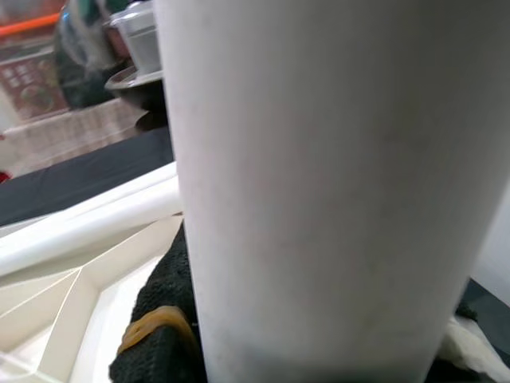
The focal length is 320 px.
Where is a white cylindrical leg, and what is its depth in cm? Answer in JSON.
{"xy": [340, 131], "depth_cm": 4.0}
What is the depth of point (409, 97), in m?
0.038
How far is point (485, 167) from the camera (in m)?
0.045
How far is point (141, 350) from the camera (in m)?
0.062
